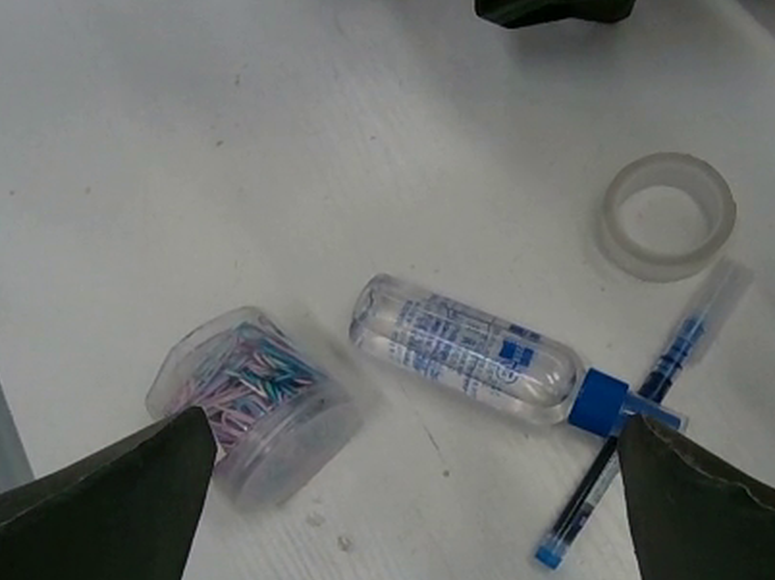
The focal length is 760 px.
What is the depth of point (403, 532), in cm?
29.5
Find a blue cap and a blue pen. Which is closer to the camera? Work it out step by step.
Blue cap: at (596, 413), depth ≈ 27.3 cm
Blue pen: at (729, 278), depth ≈ 30.6 cm
Comparison: 27.3 < 30.6
Closer: blue cap
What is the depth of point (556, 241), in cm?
31.8
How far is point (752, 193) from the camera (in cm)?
31.4
